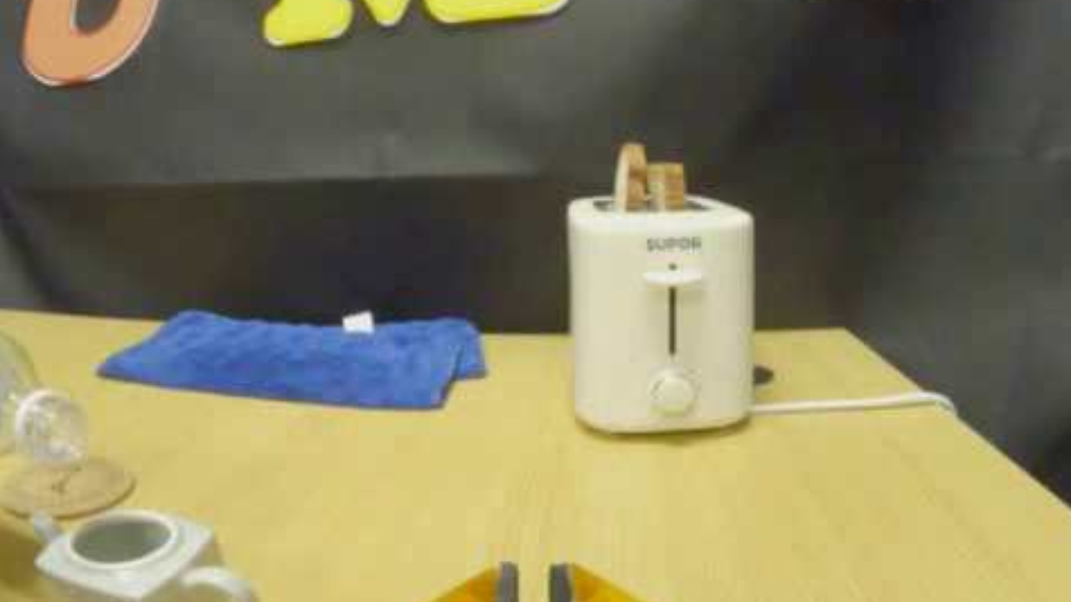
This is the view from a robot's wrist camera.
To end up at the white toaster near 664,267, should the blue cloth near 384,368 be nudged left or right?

right

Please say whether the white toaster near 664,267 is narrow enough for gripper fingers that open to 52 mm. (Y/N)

N

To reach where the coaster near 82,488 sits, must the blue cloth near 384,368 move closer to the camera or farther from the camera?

closer

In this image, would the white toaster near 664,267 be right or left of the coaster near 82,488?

right

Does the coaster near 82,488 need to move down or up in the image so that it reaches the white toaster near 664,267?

up

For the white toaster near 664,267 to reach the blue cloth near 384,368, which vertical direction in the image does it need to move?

down

